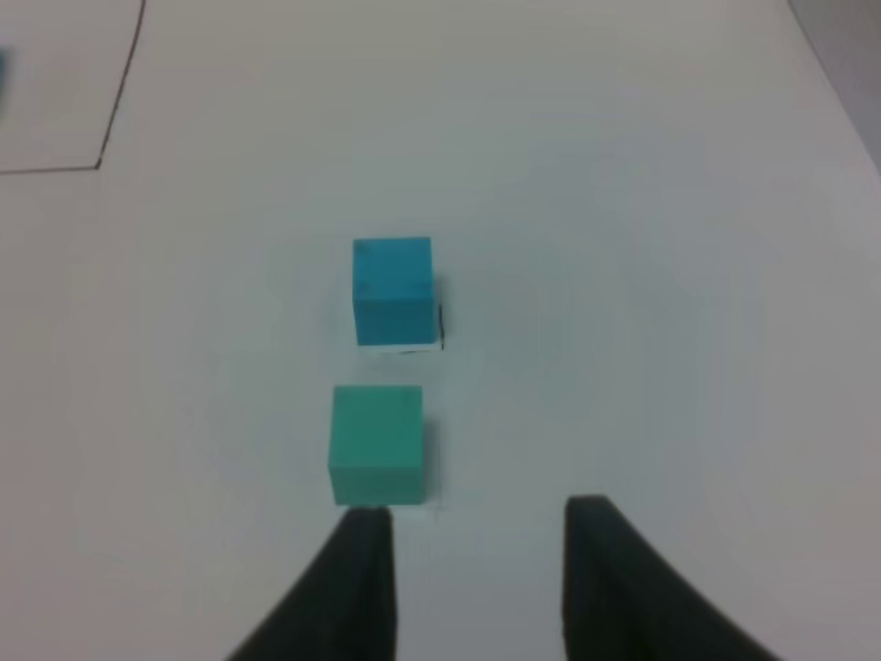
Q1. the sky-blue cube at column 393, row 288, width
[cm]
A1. About 4.0cm, judging by the image.

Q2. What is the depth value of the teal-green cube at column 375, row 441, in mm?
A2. 363mm.

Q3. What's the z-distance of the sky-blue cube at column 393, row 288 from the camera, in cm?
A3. Depth: 41.2cm.

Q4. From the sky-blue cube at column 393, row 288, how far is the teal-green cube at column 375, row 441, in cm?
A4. Estimated: 8.4cm.

